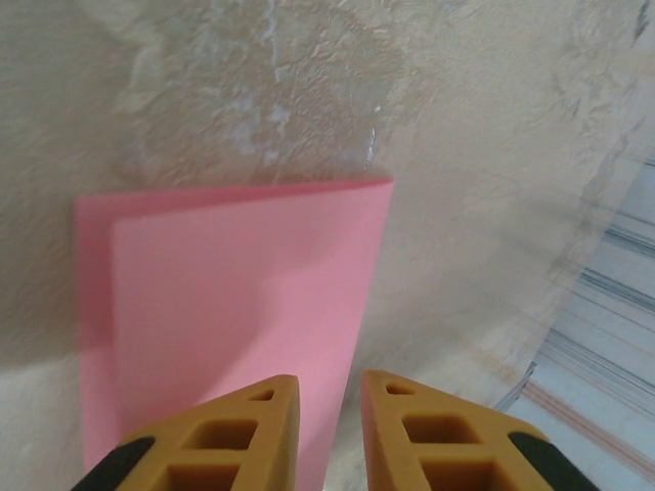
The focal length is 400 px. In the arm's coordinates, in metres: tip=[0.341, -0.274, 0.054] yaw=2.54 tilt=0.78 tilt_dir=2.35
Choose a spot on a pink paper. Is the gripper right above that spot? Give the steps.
Pink paper: at (217, 291)
Spot straight below the gripper: (246, 317)
Offset right in the picture ≈ -0.007 m
Offset up in the picture ≈ 0.014 m
Picture right, in the arm's axes = (cos(yaw), sin(yaw)) = (cos(2.54), sin(2.54)) = (-0.824, 0.566)
Picture up, in the arm's axes = (-sin(yaw), cos(yaw)) = (-0.566, -0.824)
Move = offset right * picture right + offset up * picture up = -0.007 * (-0.824, 0.566) + 0.014 * (-0.566, -0.824) = (-0.002, -0.015) m
New position = tip + move = (0.341, -0.274) + (-0.002, -0.015) = (0.339, -0.289) m
Length of the move = sqrt((-0.002)^2 + (-0.015)^2) = 0.015 m
Lined up (within 0.02 m)? 0.015 < 0.02, so yes
